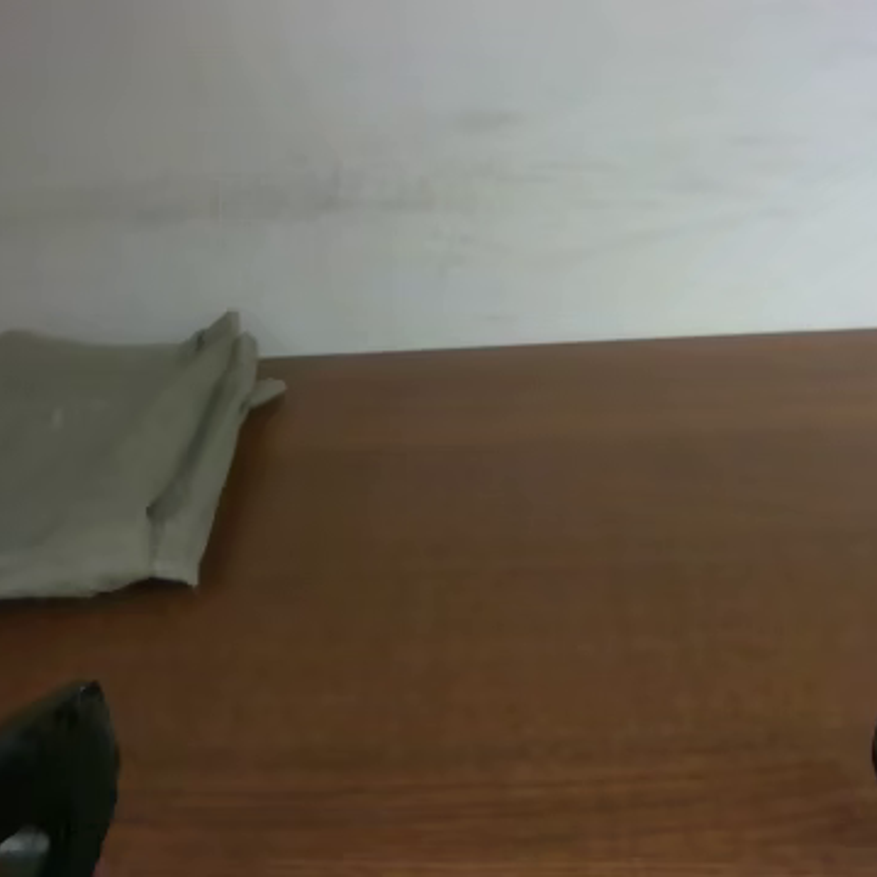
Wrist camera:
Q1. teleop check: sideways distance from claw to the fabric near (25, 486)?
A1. left: 10.6 in

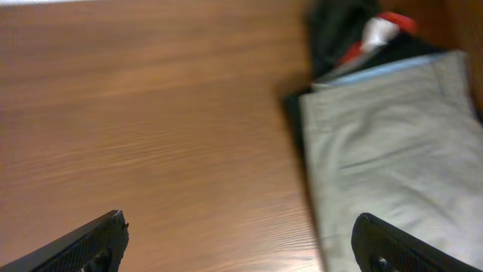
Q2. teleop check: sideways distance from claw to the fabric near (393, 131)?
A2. right: 8.4 in

